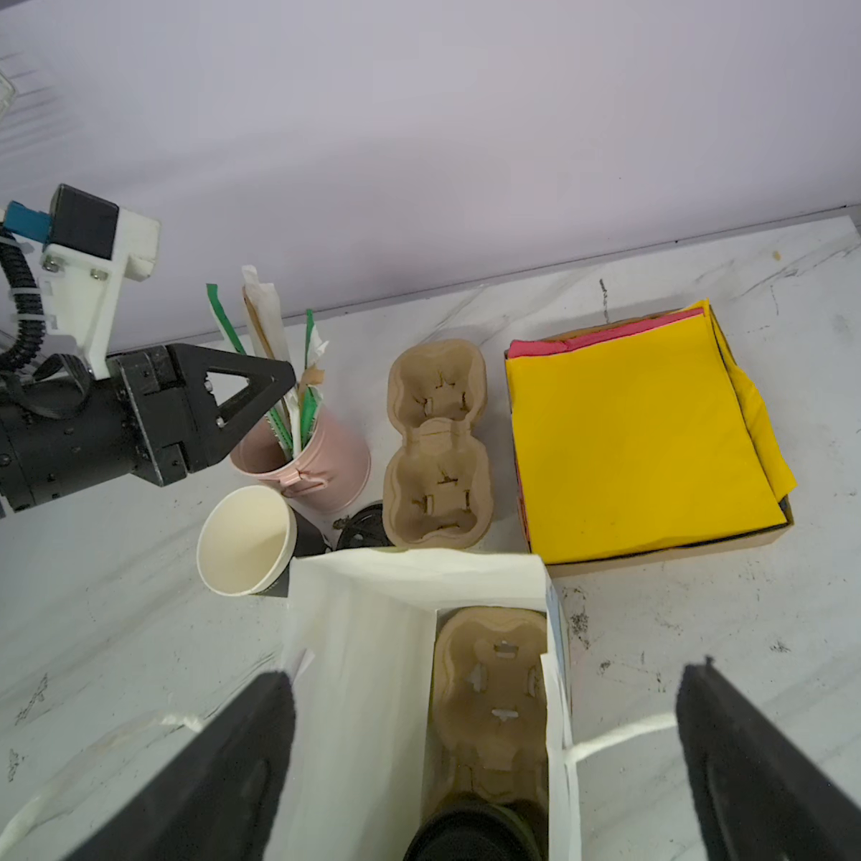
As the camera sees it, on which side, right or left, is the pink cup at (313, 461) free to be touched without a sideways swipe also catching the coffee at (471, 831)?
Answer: left
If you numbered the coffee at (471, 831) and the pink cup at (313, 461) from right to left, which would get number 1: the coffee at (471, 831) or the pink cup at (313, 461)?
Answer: the coffee
